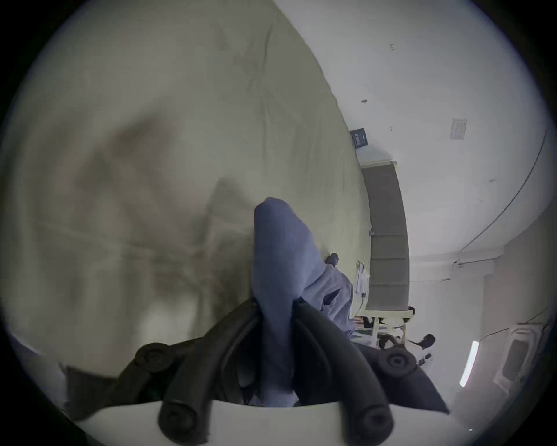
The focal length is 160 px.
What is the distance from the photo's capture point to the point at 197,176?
0.347 ft

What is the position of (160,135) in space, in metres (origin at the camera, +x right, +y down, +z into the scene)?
(-0.077, -0.058, 0.078)

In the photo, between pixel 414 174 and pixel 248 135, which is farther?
pixel 414 174

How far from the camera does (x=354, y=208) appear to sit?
2.154 ft

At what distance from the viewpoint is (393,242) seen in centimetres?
89.9

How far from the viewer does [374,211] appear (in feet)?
3.454

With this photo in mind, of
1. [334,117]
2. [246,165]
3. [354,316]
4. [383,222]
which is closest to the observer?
[246,165]

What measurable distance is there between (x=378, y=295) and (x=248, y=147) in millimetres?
1050

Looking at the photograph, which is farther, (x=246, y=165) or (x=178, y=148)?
(x=246, y=165)

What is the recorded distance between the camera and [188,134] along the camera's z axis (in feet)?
0.317

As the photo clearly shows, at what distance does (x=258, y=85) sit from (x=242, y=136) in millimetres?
96

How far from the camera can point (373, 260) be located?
3.034ft

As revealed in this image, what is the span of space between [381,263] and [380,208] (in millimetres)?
396

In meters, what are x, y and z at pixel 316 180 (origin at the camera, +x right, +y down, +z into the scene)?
(0.070, -0.082, 0.299)

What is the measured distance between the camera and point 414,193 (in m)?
1.459

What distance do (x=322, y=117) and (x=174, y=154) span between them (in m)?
0.439

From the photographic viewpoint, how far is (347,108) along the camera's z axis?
876 millimetres

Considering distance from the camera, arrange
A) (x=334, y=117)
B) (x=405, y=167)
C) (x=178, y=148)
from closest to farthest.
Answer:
(x=178, y=148) → (x=334, y=117) → (x=405, y=167)

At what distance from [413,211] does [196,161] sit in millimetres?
2558

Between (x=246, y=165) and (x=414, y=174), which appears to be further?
(x=414, y=174)

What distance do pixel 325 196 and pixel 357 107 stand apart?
0.978 metres

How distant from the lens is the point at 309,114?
0.301 m

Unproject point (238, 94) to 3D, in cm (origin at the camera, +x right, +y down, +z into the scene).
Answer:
(-4.3, -13.6, 13.4)
